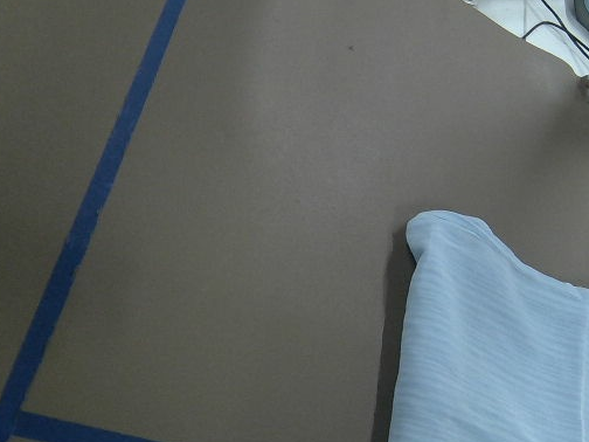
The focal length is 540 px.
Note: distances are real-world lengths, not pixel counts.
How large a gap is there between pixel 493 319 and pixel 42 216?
0.288 metres

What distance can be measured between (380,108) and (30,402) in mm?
281

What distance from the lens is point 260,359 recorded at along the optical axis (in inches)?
11.16

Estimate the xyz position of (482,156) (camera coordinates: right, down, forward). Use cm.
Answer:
(14.6, -5.0, 42.2)

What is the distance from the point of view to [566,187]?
0.460 meters

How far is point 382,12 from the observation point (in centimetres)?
42.1

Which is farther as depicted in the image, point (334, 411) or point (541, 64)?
point (541, 64)

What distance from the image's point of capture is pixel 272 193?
0.321m

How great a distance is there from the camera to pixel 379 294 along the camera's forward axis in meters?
0.334

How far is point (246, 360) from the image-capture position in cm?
28.0

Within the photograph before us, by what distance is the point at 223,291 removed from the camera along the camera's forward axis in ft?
0.940

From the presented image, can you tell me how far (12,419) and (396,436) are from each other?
19.6cm

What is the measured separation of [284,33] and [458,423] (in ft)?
0.896

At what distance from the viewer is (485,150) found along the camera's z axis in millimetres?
426

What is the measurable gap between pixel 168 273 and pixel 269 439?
0.322ft

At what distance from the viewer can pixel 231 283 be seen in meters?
0.290

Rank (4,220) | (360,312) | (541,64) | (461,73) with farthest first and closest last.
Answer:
(541,64) > (461,73) > (360,312) > (4,220)

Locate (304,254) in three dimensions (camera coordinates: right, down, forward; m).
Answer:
(0.006, 0.020, 0.318)

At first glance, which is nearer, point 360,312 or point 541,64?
point 360,312

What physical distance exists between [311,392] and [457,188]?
19.2cm

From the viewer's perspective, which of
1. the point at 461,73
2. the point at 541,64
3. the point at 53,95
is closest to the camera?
the point at 53,95

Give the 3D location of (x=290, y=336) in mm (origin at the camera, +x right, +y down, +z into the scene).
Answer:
(-2, 63, 296)

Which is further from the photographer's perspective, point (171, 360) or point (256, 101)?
point (256, 101)
